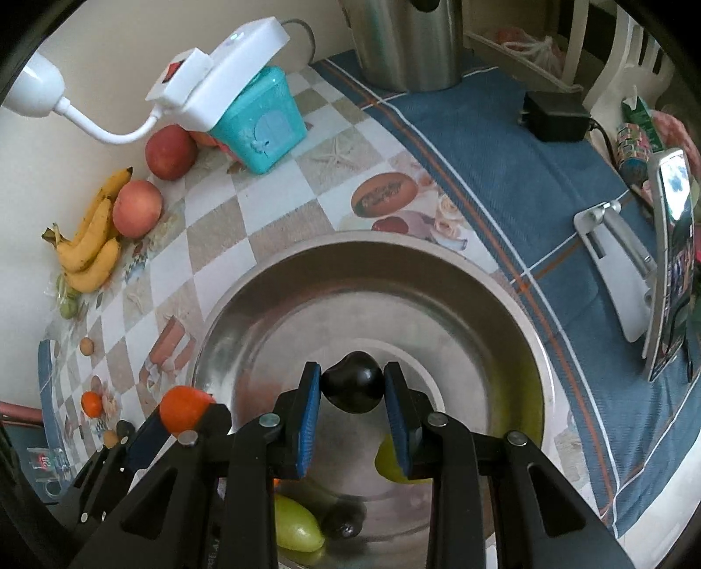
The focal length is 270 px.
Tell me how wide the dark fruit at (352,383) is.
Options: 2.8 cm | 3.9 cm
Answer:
2.8 cm
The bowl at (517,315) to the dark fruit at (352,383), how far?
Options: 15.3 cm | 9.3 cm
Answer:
9.3 cm
